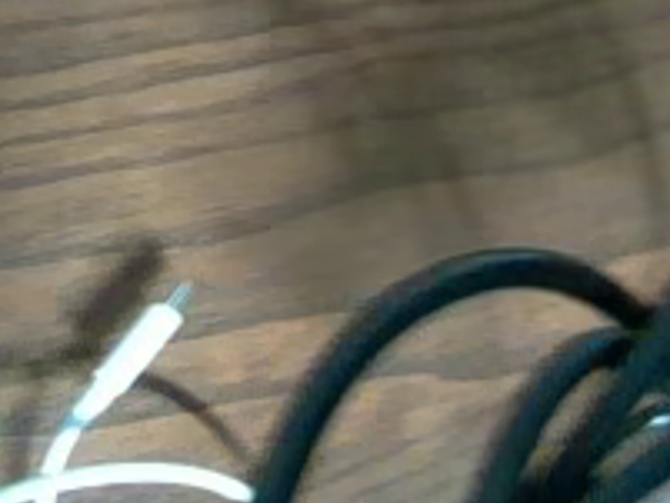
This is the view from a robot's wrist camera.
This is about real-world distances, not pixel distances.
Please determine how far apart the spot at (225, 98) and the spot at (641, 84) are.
4.8 in
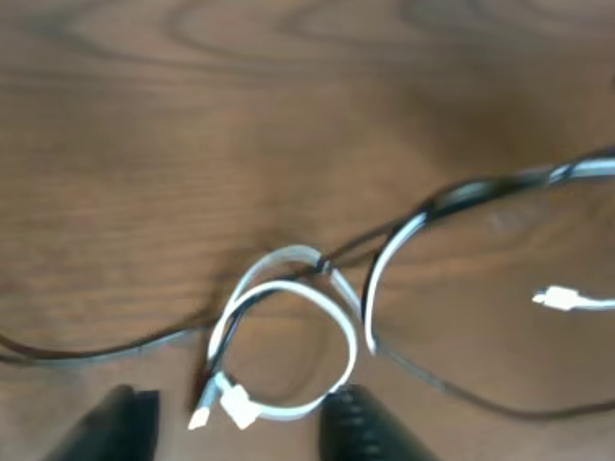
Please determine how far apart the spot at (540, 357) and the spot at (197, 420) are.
12.4 in
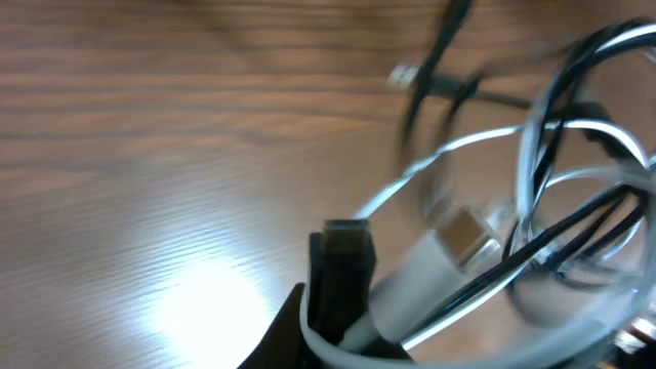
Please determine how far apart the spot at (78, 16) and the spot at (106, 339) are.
7.6 in
